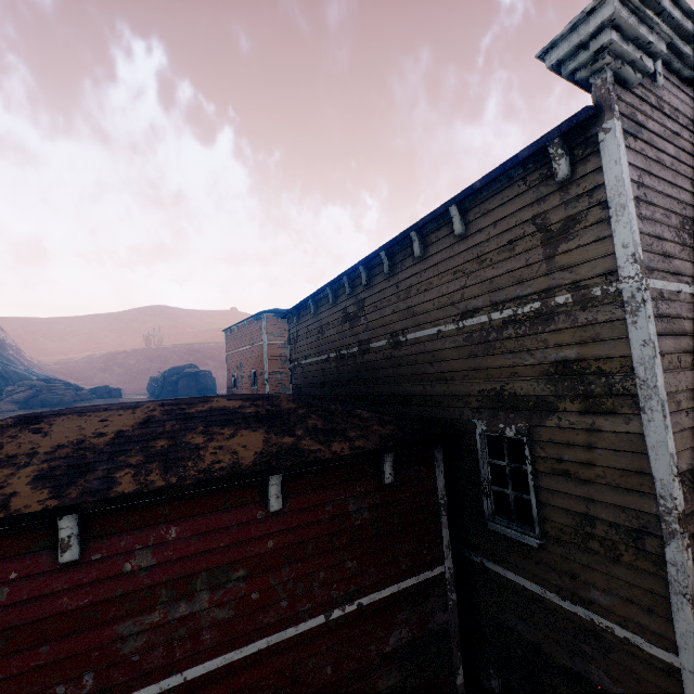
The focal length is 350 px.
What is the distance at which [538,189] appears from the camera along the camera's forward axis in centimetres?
486

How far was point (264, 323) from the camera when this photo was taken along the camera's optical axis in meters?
24.5

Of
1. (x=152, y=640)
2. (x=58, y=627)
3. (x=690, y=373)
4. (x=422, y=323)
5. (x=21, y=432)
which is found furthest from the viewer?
(x=422, y=323)

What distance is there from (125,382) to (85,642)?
83.7 meters

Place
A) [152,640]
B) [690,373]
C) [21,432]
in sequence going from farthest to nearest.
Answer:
[21,432], [690,373], [152,640]

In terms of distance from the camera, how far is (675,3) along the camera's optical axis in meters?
4.64

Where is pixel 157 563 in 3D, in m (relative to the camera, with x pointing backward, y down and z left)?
(-3.88, 2.42, 2.12)

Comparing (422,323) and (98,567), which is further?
(422,323)

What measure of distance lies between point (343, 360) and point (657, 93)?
796 cm

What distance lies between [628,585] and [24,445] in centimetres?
739

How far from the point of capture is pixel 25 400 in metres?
41.1

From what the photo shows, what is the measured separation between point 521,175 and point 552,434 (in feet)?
12.2

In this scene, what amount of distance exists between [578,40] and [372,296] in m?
5.59

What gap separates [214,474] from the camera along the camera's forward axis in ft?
13.5

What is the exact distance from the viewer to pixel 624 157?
4027 millimetres

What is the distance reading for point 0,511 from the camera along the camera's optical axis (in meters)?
3.24

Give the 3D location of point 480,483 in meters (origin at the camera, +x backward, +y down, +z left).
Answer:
(-5.80, 2.28, -2.24)

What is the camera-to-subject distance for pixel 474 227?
5.85 m

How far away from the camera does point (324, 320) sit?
11.2m

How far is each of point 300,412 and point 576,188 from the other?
5.15 metres

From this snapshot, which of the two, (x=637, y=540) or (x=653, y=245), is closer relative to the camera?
(x=637, y=540)

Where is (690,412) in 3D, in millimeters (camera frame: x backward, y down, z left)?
(-4070, 770, -4026)

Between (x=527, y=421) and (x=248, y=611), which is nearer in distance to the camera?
(x=248, y=611)
